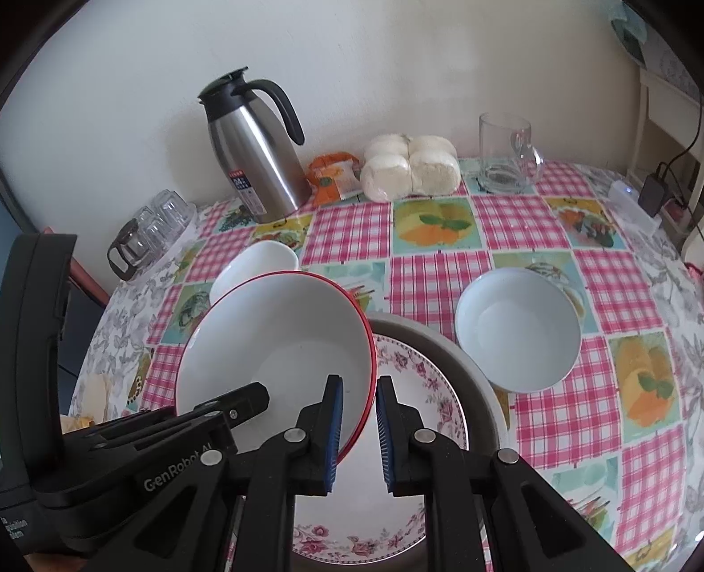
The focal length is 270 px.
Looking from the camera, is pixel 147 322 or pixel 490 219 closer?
pixel 490 219

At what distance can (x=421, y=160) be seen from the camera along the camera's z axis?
1.135 feet

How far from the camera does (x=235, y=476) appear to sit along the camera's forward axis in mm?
59

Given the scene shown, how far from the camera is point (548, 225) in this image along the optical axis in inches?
11.85

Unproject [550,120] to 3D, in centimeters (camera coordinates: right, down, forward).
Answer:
(39.1, -34.5, 36.4)

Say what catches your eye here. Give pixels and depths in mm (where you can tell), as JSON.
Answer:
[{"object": "round white bowl", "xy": [519, 330], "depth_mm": 211}, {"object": "metal basin", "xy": [474, 367], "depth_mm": 169}, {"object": "table", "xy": [430, 273], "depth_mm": 307}, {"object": "orange packet", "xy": [330, 175], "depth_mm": 423}, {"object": "glass mug", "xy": [506, 154]}, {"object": "floral plate", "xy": [421, 384], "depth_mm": 190}]

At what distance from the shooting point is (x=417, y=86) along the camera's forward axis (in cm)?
39.3

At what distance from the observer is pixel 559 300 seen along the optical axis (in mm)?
190

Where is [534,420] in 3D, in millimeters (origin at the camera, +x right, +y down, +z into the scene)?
(161, 114, 179)

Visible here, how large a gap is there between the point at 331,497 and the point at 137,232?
26.96 inches

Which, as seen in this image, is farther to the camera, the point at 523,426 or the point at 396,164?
the point at 396,164

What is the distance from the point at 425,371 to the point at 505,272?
0.392ft

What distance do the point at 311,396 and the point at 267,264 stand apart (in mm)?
216

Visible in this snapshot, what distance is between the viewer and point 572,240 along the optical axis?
0.276 metres

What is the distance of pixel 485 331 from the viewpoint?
8.56 inches

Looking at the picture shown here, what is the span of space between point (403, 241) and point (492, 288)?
0.148 meters

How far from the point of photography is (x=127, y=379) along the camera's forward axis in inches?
13.37

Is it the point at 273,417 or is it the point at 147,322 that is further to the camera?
the point at 147,322
